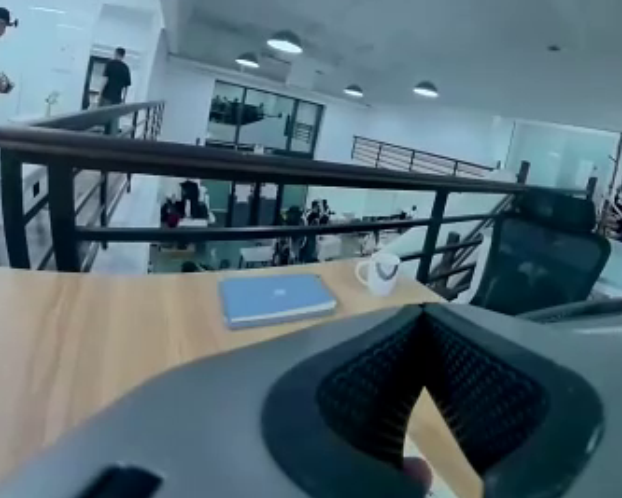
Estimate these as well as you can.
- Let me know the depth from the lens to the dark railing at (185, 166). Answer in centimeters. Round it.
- 72 cm.
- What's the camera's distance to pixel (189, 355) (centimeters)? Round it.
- 49 cm.
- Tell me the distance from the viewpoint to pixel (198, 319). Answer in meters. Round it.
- 0.57 m.
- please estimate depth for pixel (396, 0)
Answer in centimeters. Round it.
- 284 cm.
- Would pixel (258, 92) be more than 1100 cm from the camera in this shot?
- No.
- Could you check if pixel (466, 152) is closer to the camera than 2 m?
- No.
